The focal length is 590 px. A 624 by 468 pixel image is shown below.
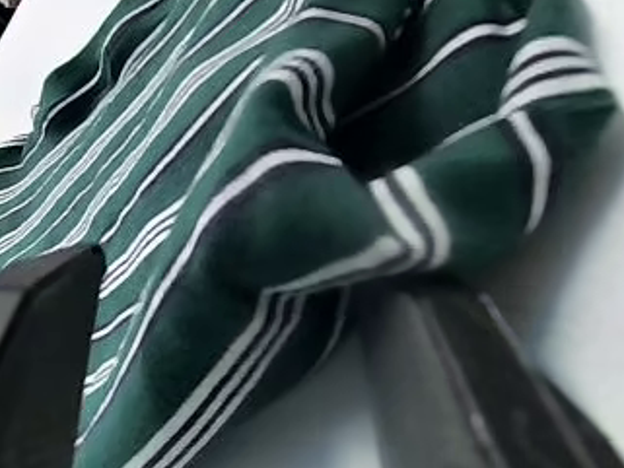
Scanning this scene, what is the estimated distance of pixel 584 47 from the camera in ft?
0.336

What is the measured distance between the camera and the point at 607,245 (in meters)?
0.095

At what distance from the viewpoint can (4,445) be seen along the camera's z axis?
60 mm

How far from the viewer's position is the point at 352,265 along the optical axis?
86mm

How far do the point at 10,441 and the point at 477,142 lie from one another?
0.074 m

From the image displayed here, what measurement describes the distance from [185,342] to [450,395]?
0.176 feet

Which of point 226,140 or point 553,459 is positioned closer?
point 553,459

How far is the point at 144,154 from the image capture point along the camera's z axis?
0.199 m

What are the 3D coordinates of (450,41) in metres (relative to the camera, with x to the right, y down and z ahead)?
(0.025, -0.035, 0.111)

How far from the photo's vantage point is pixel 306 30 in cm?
11.6

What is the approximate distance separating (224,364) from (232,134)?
0.042m

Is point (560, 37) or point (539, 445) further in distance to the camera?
point (560, 37)

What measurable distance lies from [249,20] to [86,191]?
0.105 metres

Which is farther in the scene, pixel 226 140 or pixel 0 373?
pixel 226 140

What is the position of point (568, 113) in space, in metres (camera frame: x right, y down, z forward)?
(0.037, -0.018, 0.095)

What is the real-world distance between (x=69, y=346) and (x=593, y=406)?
7.2 centimetres

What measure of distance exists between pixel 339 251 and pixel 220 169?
0.024m

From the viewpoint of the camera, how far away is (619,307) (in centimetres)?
9.2

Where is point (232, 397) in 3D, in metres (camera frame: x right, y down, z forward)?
(-0.015, 0.031, 0.113)

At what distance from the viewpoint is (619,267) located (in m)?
0.093

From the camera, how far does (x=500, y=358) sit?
72 mm
